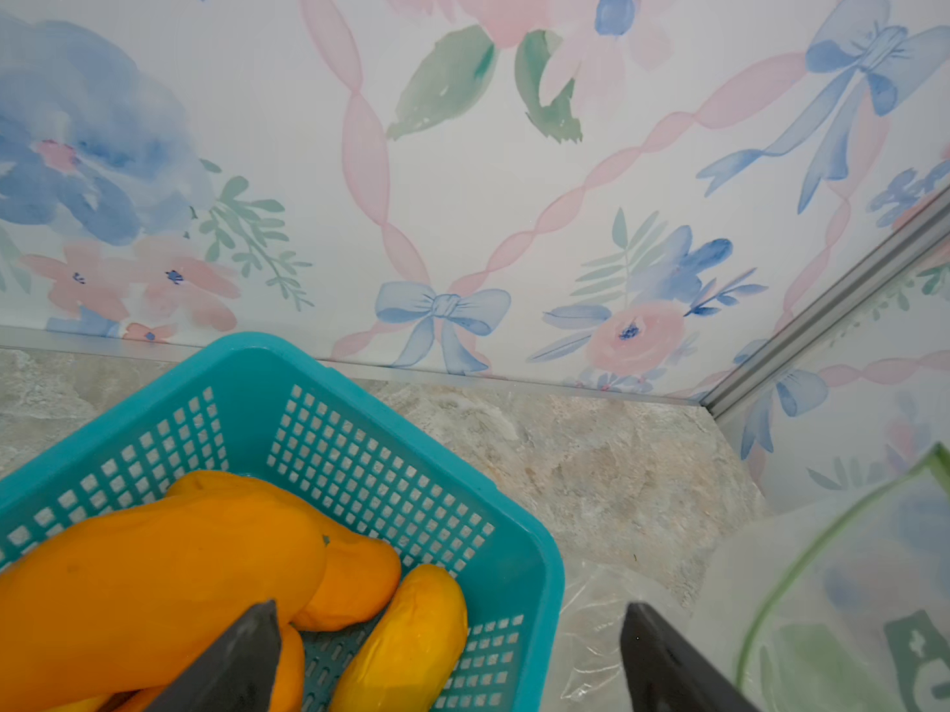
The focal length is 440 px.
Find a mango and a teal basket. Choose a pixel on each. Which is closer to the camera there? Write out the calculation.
Mango: at (399, 670), depth: about 25.3 cm
Teal basket: at (247, 410), depth: about 30.6 cm
Depths: 25.3 < 30.6
Closer: mango
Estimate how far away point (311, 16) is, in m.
0.263
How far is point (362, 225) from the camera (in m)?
0.367
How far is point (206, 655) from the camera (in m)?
0.076
